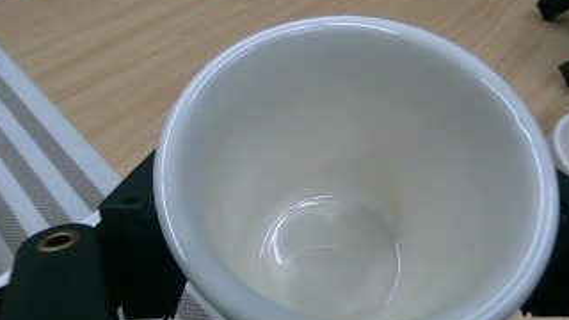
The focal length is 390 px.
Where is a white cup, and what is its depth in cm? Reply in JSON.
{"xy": [352, 191], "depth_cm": 12.7}
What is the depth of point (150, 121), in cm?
28.4
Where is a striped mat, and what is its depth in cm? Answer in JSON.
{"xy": [15, 127], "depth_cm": 28.1}
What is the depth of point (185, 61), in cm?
32.5
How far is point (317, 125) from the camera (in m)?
0.11
